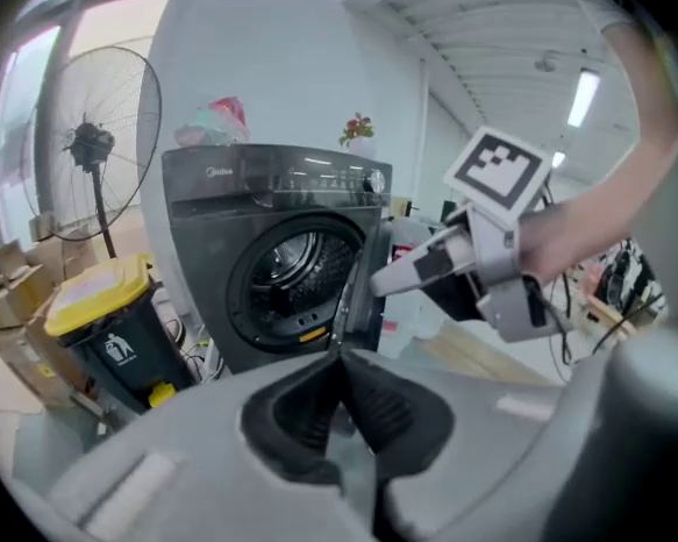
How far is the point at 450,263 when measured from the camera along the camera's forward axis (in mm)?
129

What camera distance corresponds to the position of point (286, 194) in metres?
0.328

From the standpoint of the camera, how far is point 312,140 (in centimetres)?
95.6

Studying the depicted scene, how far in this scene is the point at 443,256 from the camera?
5.21 inches

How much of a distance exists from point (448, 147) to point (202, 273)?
341.9cm

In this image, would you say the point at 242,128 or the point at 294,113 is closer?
the point at 242,128

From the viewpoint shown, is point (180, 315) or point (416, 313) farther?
point (180, 315)

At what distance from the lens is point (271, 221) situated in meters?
0.335

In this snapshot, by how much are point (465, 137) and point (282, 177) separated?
4181 mm

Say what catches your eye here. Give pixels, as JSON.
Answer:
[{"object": "fan", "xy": [94, 144]}, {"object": "open drum", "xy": [293, 278]}]

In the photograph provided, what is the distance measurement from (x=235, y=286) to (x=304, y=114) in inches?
44.02

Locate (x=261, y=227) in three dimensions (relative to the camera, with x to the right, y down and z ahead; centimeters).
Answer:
(-15.7, -8.8, 32.8)

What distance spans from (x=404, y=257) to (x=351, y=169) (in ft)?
1.117

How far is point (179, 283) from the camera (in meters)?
0.702

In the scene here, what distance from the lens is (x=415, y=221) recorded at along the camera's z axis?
154.3cm

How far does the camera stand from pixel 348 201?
427 mm

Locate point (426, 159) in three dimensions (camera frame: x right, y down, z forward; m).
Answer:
(1.164, -1.456, 1.941)

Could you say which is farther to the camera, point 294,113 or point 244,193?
point 294,113
